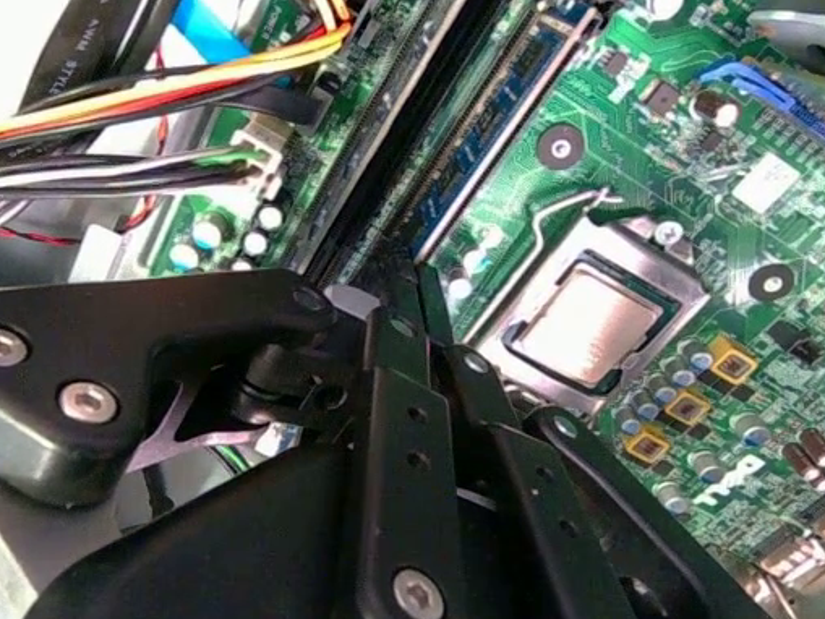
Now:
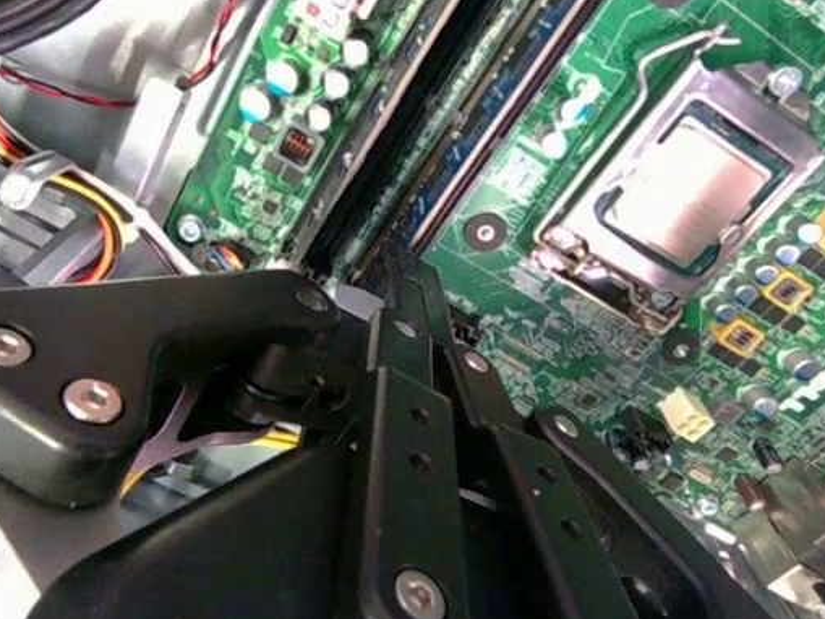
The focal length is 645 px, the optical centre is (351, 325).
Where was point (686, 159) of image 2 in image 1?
[583, 298]
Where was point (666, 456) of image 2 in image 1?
hidden
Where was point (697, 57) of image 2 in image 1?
[585, 214]
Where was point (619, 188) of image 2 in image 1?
[524, 322]
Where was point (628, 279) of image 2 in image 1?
[539, 397]
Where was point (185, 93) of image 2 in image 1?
[125, 235]
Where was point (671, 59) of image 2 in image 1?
[562, 214]
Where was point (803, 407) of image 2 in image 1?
[715, 501]
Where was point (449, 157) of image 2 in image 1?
hidden
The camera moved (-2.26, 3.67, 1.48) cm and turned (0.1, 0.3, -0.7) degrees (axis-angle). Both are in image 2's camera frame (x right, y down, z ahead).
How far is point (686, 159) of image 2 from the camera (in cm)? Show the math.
Match in image 1: (583, 298)
Lens distortion: small
With the camera's turn undone = (583, 298) rotated by (-0.1, -0.3, 0.7) degrees = (579, 302)
Parallax in y = 302 - 159 = 143 px
Pixels from centre = 302 - 325 = -23 px
Depth = (focal length * move down - pixels from centre * move ahead) / parallax = (645 * 3.67 - (-23) * 1.48) / 143 = (2367.15 - (-34.04)) / 143 = 2401.19 / 143 = 16.8 cm
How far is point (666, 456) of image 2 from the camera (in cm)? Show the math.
Match in image 1: hidden, so can't triangulate
Depth: about 22.2 cm
